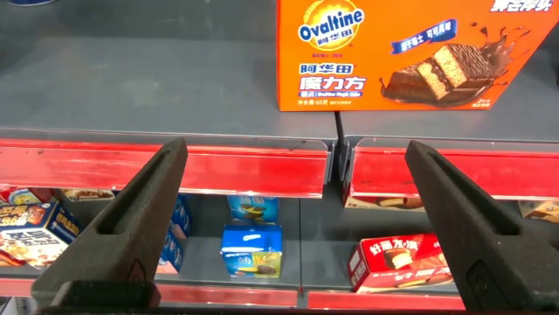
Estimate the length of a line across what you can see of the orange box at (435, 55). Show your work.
Actual span ≈ 17.3 cm
Edges: (277, 55), (531, 55)
Span in pixels = 531 - 277 = 254 px
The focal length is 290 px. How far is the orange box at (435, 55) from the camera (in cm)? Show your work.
Distance from the camera = focal length * actual span / span in pixels = 290 * 17.3 / 254 = 19.8 cm
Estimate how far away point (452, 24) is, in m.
0.176
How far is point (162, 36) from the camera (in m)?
0.301
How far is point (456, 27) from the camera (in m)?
0.177
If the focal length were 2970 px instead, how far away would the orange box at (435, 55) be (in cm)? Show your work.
Distance from the camera = focal length * actual span / span in pixels = 2970 * 17.3 / 254 = 202.3 cm
